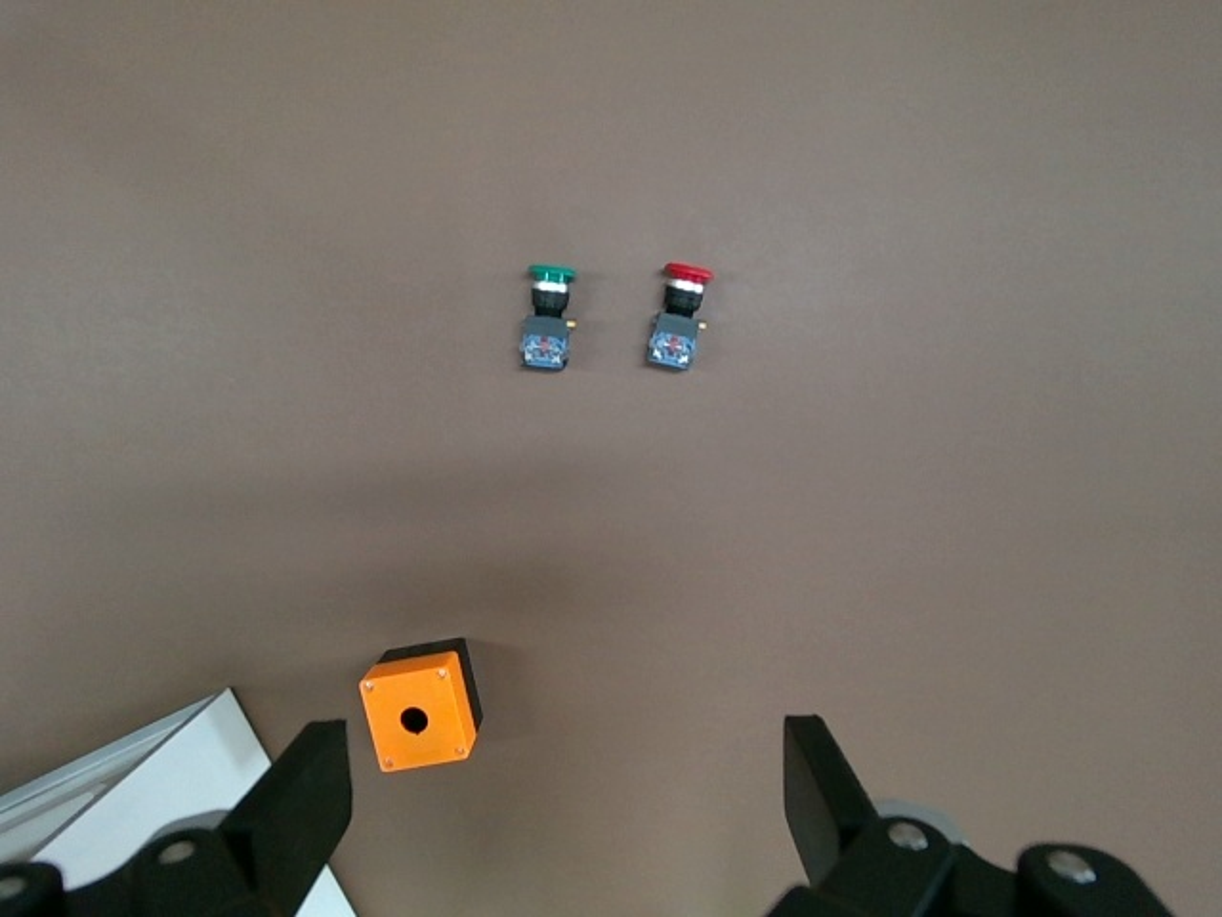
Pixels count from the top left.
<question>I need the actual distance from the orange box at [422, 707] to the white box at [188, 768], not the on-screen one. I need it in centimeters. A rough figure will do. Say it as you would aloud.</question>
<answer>Eighteen centimetres</answer>
